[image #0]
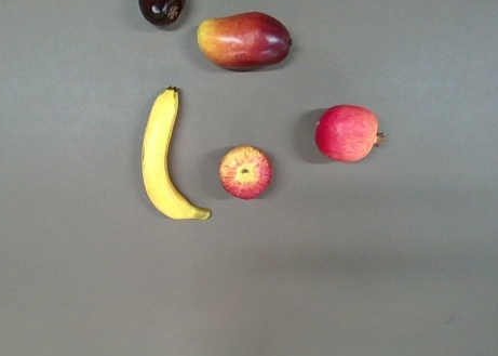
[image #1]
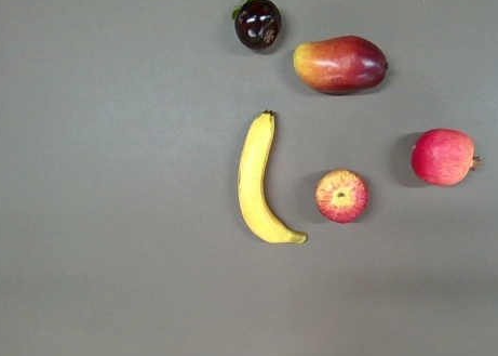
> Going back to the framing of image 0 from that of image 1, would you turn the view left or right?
right
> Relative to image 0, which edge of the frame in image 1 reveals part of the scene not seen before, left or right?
left
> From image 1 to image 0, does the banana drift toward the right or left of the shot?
left
